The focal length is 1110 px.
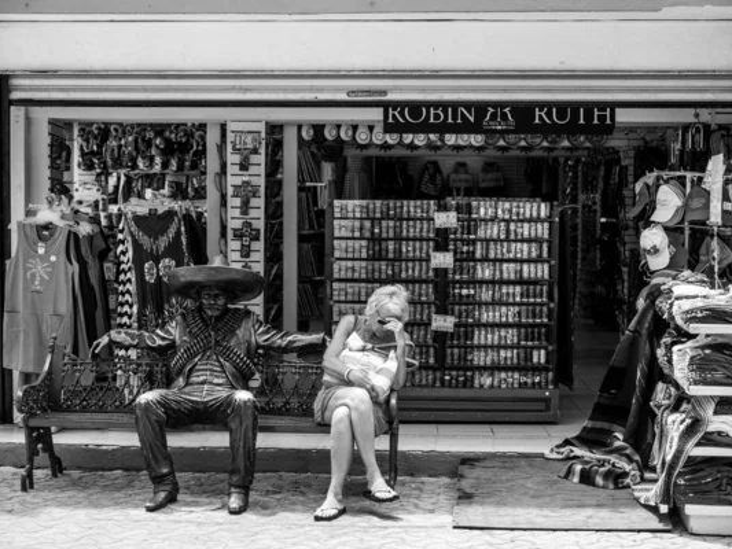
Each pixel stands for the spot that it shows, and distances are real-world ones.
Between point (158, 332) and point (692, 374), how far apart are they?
3.28 meters

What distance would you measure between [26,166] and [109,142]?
1421 mm

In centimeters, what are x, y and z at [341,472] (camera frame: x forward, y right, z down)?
(638, -14, 114)

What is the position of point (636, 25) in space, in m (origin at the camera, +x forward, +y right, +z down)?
(7.71, 1.89, -1.74)

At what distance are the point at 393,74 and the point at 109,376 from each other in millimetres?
2888

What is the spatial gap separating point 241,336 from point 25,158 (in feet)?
9.47

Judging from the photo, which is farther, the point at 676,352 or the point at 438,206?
the point at 438,206

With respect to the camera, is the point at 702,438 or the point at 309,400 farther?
the point at 309,400

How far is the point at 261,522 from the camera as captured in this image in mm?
6284

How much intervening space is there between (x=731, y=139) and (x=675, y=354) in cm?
320

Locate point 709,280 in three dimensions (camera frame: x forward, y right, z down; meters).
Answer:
(7.71, 2.40, 0.04)

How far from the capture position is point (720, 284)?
25.1 feet

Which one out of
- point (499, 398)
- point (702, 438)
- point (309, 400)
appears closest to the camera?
point (702, 438)

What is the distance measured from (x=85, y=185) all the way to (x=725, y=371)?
6.33m

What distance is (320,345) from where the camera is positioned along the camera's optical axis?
701 centimetres

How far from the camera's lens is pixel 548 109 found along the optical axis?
8.42m

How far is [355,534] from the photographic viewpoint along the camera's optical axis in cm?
602

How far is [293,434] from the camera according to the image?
8.18 m

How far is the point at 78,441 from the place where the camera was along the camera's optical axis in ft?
25.6

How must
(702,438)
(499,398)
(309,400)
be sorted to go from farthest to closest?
1. (499,398)
2. (309,400)
3. (702,438)

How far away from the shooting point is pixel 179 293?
6989mm

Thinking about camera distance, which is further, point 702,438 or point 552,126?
point 552,126

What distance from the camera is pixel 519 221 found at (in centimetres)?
893
